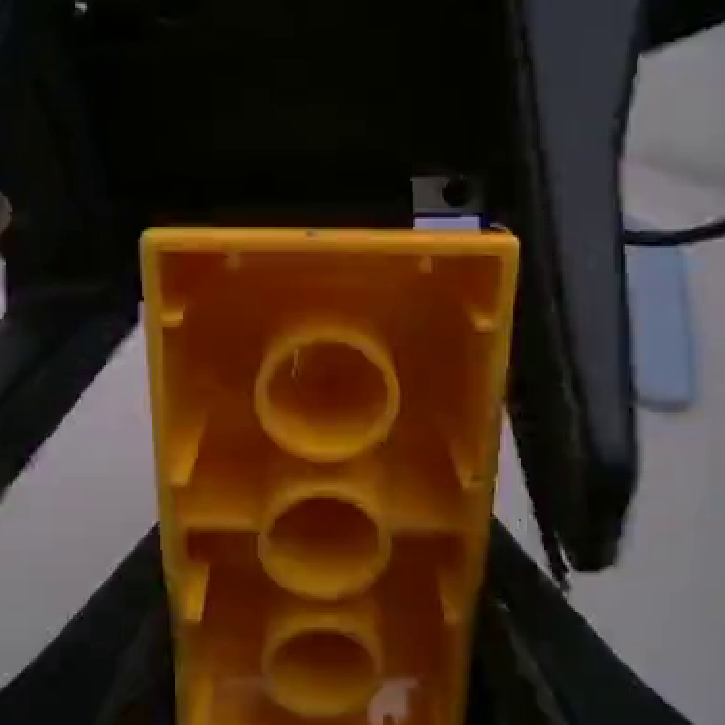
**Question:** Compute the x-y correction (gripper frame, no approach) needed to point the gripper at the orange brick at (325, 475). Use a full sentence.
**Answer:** In the wrist camera view, aligning the jaws with the orange brick at (325, 475) takes a move of 0.0 inches left and 1.0 inches up.

